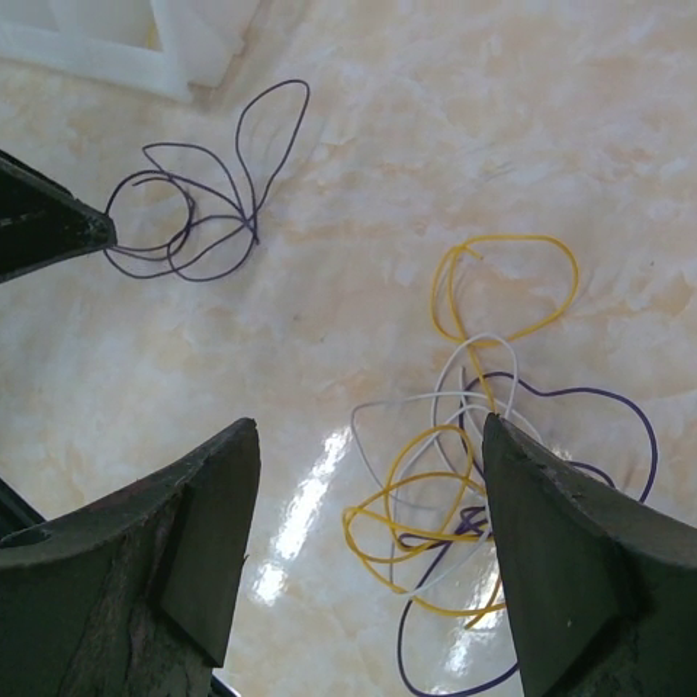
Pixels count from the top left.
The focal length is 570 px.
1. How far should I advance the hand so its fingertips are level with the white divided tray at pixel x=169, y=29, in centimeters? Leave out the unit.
30.4
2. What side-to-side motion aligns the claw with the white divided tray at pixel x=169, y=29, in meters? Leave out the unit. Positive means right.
-0.132
